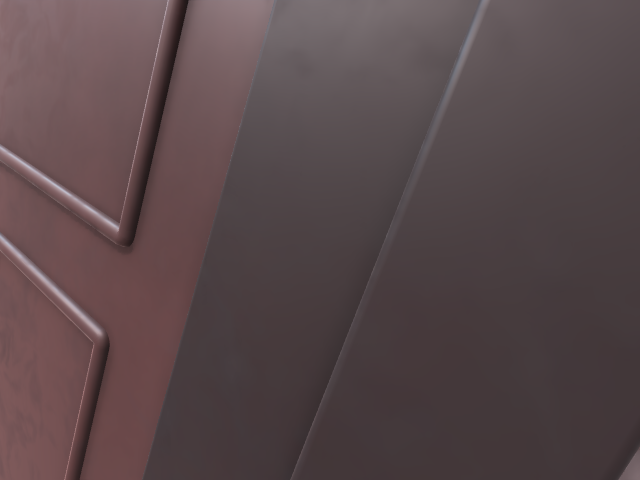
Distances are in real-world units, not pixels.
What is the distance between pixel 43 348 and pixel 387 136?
306 mm

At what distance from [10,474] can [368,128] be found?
42.0 centimetres

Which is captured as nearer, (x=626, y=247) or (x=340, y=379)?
(x=626, y=247)

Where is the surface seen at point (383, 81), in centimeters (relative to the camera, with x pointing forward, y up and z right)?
(11.7, 5.1, 2.0)

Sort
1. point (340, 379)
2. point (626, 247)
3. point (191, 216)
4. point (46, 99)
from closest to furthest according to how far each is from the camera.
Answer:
point (626, 247) → point (340, 379) → point (191, 216) → point (46, 99)

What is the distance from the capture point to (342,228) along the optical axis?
0.413 ft

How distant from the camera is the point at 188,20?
188mm

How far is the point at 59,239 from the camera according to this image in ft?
0.86

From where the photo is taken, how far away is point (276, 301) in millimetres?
141

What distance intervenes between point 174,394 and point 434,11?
186 millimetres

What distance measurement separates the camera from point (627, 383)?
0.08 meters

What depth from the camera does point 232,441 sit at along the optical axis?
15.5cm

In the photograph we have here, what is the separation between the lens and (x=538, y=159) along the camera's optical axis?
0.08m

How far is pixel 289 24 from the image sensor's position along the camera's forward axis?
0.13 m

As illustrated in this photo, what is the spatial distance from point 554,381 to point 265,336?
9.7 centimetres

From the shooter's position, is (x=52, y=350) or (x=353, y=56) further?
(x=52, y=350)

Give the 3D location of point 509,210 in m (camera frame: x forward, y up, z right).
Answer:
(0.087, 0.007, 0.045)

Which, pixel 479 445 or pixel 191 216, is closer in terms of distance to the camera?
pixel 479 445

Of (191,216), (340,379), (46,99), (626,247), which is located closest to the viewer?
(626,247)

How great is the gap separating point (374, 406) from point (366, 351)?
0.02 m

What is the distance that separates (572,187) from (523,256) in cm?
1.8

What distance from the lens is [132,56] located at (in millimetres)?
213

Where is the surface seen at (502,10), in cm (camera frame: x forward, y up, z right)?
(8.6, 5.4, 4.3)
